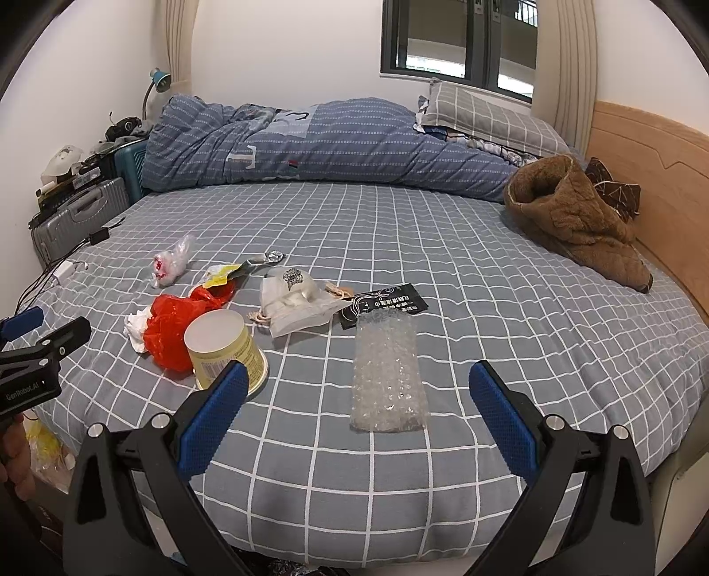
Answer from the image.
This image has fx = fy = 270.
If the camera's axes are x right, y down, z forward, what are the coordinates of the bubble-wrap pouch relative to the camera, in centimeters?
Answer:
(2.6, 8.9, 28.3)
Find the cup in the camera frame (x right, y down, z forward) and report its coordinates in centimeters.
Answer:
(-12.0, 5.4, 21.7)
